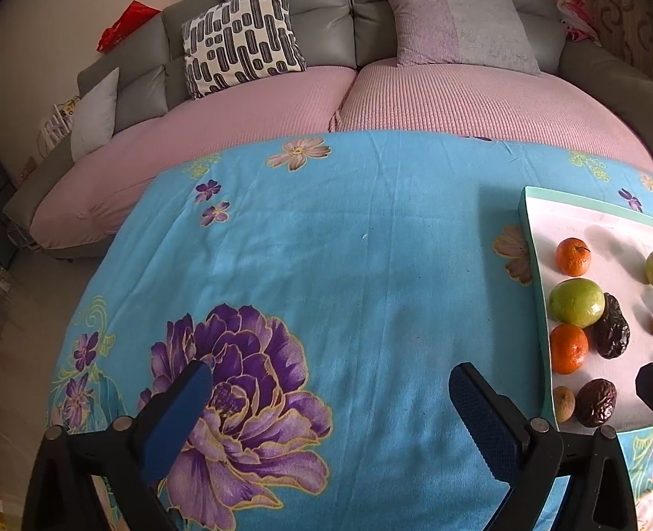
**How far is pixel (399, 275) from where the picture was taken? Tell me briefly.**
Pixel (399, 275) is at a depth of 235 mm.

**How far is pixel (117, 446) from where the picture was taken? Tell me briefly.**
Pixel (117, 446) is at a depth of 49 mm.

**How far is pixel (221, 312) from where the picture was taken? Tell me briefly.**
Pixel (221, 312) is at a depth of 246 mm.

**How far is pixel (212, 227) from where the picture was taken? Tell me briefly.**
Pixel (212, 227) is at a depth of 318 mm.

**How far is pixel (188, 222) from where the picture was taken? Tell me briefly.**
Pixel (188, 222) is at a depth of 335 mm.

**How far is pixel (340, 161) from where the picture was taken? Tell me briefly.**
Pixel (340, 161) is at a depth of 346 mm.

